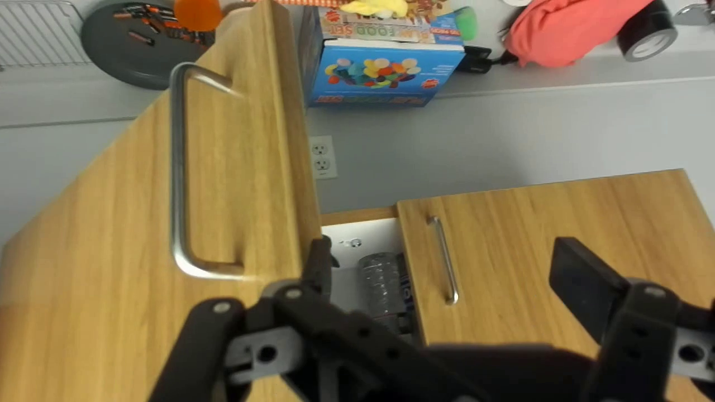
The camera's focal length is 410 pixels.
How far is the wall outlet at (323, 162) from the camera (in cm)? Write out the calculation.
Real size ≈ 10.3 cm
Edges: (320, 136), (325, 178)
Size in pixels = sqrt((325 - 320)^2 + (178 - 136)^2) = 42 px
Depth = focal length * real size / size in pixels = 410 * 10.3 / 42 = 100.5 cm
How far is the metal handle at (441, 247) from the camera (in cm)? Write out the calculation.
Real size ≈ 10.8 cm
Edges: (434, 216), (454, 304)
Size in pixels = sqrt((454 - 434)^2 + (304 - 216)^2) = 90 px
Depth = focal length * real size / size in pixels = 410 * 10.8 / 90 = 49.2 cm
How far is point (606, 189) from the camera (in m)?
0.584
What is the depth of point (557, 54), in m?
0.990
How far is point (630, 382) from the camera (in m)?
0.074
